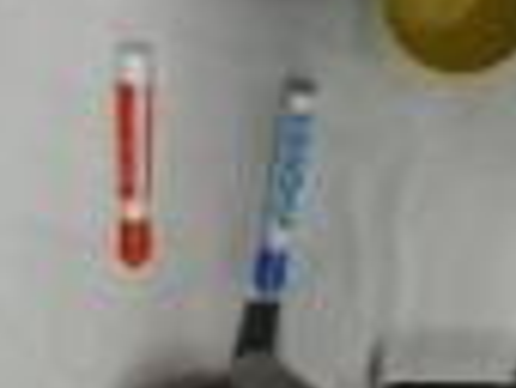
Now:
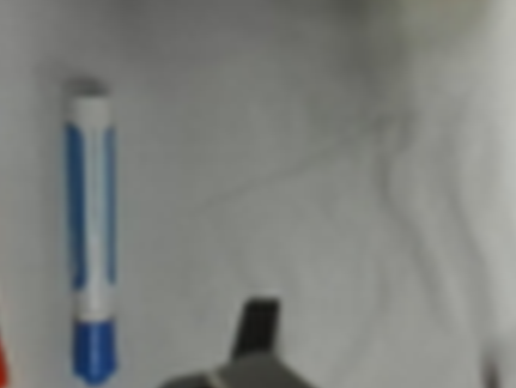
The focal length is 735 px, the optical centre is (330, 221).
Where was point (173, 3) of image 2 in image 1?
[220, 5]
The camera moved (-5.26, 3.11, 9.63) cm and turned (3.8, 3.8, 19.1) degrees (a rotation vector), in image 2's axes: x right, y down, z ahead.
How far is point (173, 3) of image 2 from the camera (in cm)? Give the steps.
In image 1: (220, 5)
Lens distortion: small
Corrected for the turn = (220, 5) rotated by (-3.8, -3.8, -19.1) degrees = (116, 109)
Disparity in y = 109 - 3 = 106 px
Pixels from centre = 109 - 221 = -112 px
Depth = (focal length · move down - pixels from centre · move ahead) / disparity = (735 · 3.11 - (-112) · 9.63) / 106 = (2285.85 - (-1078.56)) / 106 = 3364.41 / 106 = 31.7 cm
